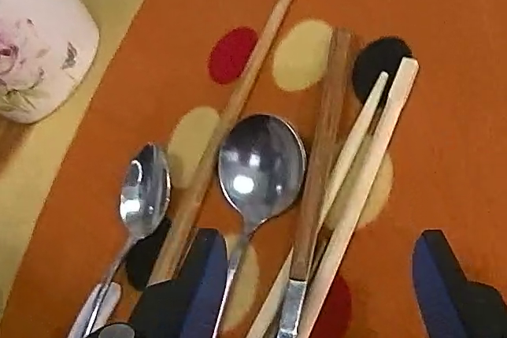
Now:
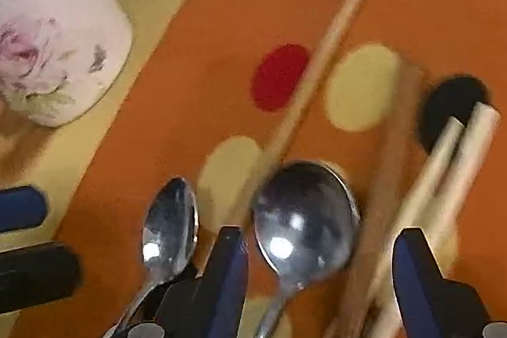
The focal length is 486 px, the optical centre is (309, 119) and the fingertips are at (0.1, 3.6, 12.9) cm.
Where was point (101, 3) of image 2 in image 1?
[71, 6]
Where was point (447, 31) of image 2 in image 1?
[374, 4]
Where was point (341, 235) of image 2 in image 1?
[291, 172]
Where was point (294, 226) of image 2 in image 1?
[252, 165]
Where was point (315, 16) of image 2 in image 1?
[259, 3]
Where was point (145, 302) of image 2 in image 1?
[126, 256]
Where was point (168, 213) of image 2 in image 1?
[143, 177]
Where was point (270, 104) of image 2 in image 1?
[225, 78]
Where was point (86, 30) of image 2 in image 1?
[59, 30]
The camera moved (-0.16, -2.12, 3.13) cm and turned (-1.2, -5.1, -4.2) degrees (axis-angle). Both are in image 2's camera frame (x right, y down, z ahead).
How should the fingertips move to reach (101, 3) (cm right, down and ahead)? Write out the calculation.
Match in image 1: (71, 6)
Lens distortion: too large to triangulate
Depth by eye ≈ 24.9 cm
Right of the camera ≈ -11.6 cm
Down from the camera ≈ -6.5 cm
Offset = (right, down, depth) - fingertips = (-11.6, -6.5, 24.9) - (0.1, 3.6, 12.9) = (-11.7, -10.1, 12.0) cm
If I closed now, would that point be between the fingertips? no
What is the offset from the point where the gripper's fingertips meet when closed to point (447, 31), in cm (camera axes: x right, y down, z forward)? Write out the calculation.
Match in image 1: (374, 4)
Lens distortion: small
Without the rotation = (374, 4) rotated by (1.2, 5.1, 4.2) degrees = (428, -2)
Shift in y = -2 - 31 = -33 px
Pixels from centre = -2 - 119 = -121 px
Depth = (focal length · move down - pixels from centre · move ahead) / shift = (486 · (-2.12) - (-121) · 3.13) / (-33) = (-1030.32 - (-378.73)) / (-33) = -651.59 / (-33) = 19.7 cm
Right of the camera ≈ 5.8 cm
Down from the camera ≈ -3.7 cm
Offset = (right, down, depth) - fingertips = (5.8, -3.7, 19.7) - (0.1, 3.6, 12.9) = (5.7, -7.3, 6.8) cm
If I closed now, would that point be between the fingertips? no
